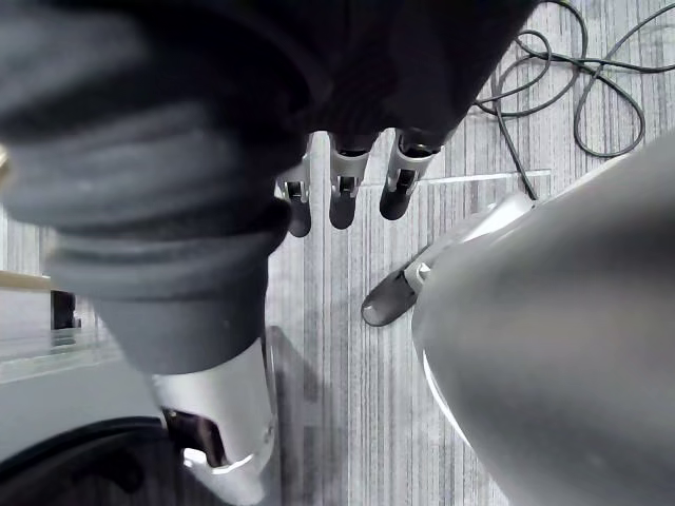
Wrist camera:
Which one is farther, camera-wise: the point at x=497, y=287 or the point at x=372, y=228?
the point at x=372, y=228
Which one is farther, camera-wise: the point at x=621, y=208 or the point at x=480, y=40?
the point at x=621, y=208
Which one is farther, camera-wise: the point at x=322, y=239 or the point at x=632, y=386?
the point at x=322, y=239
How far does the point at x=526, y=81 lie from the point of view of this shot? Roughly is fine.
around 0.54 m
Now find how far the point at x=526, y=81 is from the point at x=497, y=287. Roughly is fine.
around 0.60 m
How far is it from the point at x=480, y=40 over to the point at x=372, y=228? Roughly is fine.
around 0.54 m
